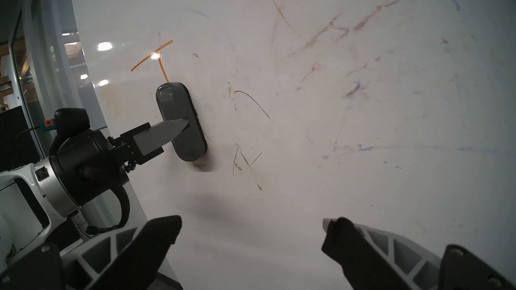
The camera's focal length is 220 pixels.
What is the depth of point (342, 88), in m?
0.22
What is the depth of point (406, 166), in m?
0.21
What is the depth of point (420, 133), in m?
0.20
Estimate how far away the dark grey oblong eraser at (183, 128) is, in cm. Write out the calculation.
Actual size ≈ 12.3 cm
Opposite edges: (167, 82), (194, 160)
Size in pixels = √((194 − 167)² + (160 − 82)²) = 83 px
Depth = focal length × actual size ÷ size in pixels = 220 × 12.3 ÷ 83 = 32.6 cm
